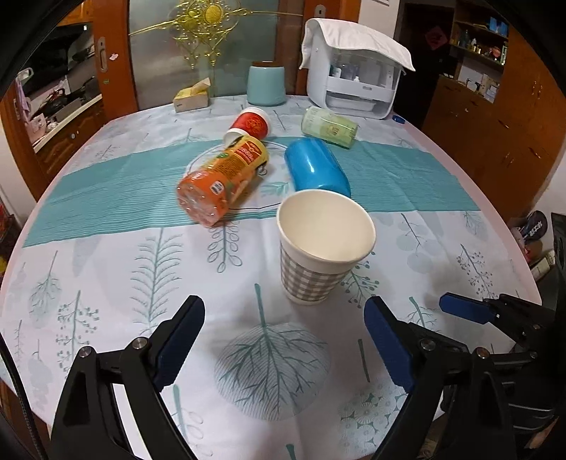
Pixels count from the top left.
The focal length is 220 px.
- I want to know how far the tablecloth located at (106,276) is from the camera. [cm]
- Depth: 19.1 centimetres.
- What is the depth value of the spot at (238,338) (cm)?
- Roughly 17.2 centimetres.
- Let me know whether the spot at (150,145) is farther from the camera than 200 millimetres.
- yes
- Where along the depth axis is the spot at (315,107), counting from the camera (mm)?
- 372 millimetres from the camera.
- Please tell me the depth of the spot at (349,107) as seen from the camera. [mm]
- Approximately 535 millimetres.
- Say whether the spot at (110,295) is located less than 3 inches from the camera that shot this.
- no
